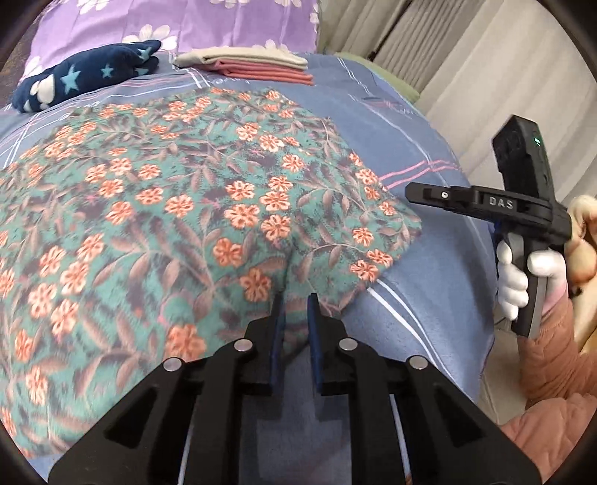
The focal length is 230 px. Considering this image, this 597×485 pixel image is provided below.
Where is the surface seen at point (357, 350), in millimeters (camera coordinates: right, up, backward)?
(21, -38, -73)

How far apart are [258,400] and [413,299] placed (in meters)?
0.145

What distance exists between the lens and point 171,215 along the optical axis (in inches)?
4.99

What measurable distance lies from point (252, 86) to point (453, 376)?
0.478 meters

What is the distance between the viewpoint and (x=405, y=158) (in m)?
0.328

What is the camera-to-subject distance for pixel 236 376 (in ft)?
0.206

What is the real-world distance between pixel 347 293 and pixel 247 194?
97mm

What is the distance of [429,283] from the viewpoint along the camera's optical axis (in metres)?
0.194

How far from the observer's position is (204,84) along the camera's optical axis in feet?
0.894

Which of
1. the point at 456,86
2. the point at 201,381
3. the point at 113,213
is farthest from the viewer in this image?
the point at 456,86

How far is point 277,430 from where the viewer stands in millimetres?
90

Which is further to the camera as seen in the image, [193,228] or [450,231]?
[450,231]

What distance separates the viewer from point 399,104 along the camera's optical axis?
678mm

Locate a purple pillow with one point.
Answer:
(186, 18)

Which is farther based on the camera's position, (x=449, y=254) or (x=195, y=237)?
(x=449, y=254)

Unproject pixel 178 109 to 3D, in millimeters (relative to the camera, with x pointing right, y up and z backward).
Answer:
(-132, 151, -200)

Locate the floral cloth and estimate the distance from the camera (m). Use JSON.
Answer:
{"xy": [194, 208], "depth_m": 0.135}

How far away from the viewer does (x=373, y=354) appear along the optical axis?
0.070m

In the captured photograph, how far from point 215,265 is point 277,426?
0.311 feet
